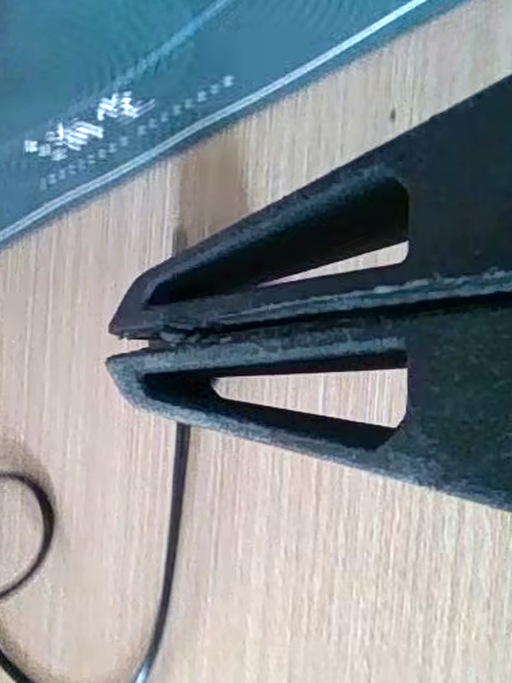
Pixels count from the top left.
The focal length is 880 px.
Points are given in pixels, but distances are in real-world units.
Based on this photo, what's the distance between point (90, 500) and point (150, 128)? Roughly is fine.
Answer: 128 millimetres
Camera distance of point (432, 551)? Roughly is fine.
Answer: 221 millimetres
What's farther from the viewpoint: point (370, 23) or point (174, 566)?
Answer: point (174, 566)
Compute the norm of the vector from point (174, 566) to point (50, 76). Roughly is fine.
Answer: 151 millimetres
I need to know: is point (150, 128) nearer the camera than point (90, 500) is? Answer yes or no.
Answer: yes
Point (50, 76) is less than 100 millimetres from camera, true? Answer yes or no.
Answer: no
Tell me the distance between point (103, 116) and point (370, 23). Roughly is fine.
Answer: 76 millimetres
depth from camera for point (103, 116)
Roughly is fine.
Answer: 252 millimetres
